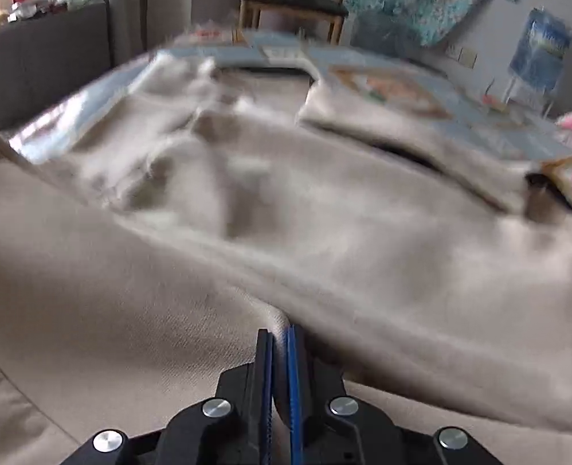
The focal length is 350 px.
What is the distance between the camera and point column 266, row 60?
It's 16.2 in away.
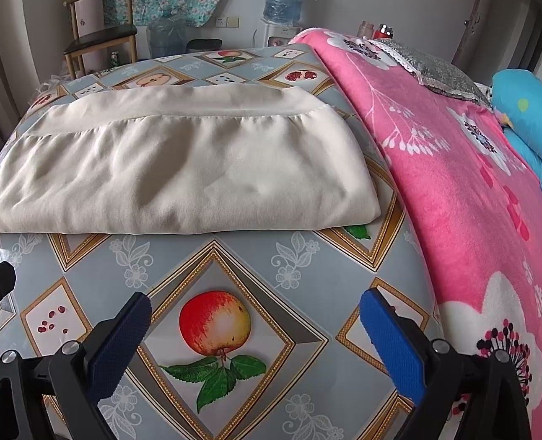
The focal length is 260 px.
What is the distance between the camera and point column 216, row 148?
It's 10.6 in away.
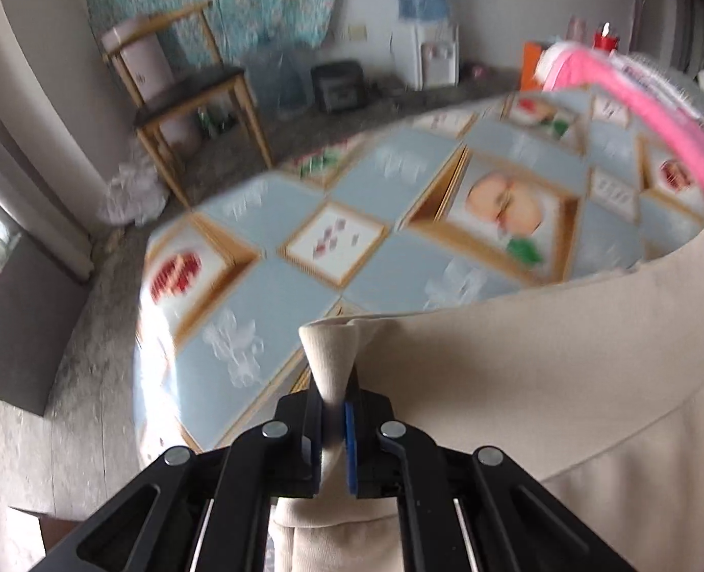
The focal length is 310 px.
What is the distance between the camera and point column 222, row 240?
It's 10.1 in away.
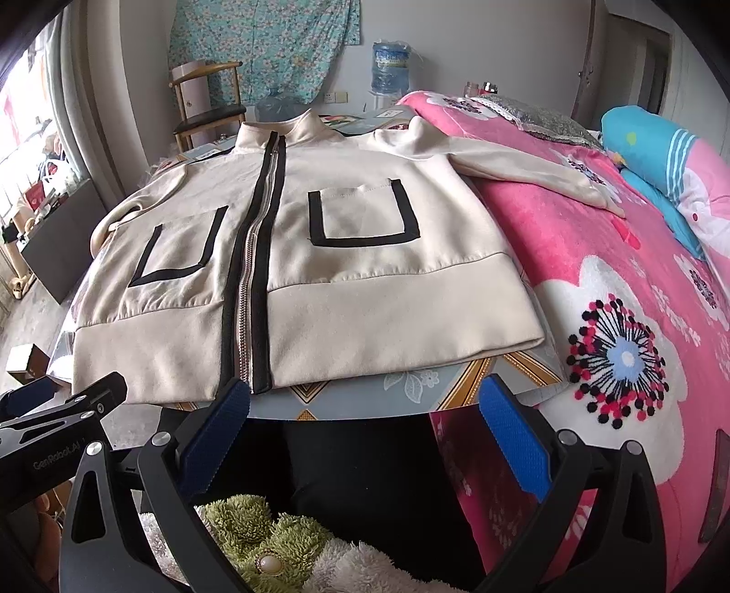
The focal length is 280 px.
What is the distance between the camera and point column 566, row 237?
It's 9.2 in away.
